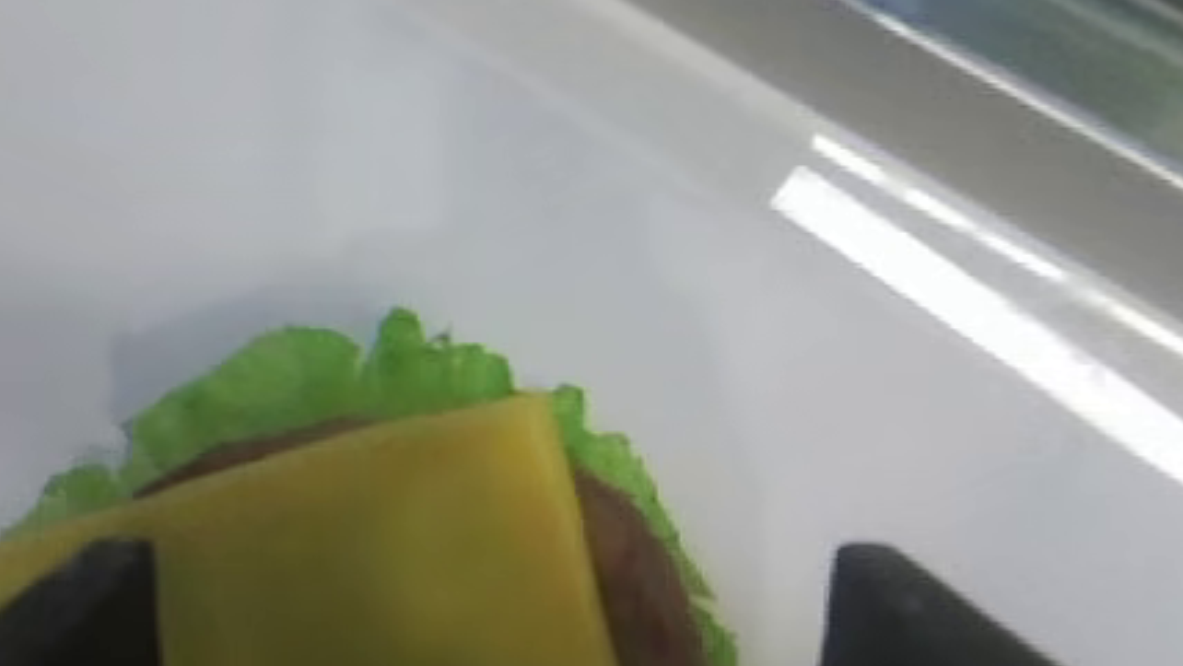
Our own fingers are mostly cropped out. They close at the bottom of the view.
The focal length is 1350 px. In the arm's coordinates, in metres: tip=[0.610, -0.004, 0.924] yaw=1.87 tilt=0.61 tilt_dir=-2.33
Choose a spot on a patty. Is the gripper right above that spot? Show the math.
Patty: at (642, 590)
Spot straight below the gripper: (588, 628)
Gap right in the image ≈ 0.006 m
Gap up in the image ≈ 0.005 m
Image right, in the arm's axes = (cos(yaw), sin(yaw)) = (cos(1.87), sin(1.87)) = (-0.295, 0.956)
Image up, in the arm's axes = (-sin(yaw), cos(yaw)) = (-0.956, -0.295)
Move = gap right × image right + gap up × image up = 0.006 × (-0.295, 0.956) + 0.005 × (-0.956, -0.295) = (-0.007, 0.004) m
Target = tip + move = (0.610, -0.004) + (-0.007, 0.004) = (0.603, 0.000) m
Length of the move = √((-0.007)² + 0.004²) = 0.008 m
Lined up (within 0.02 m)? 0.008 < 0.02, so yes
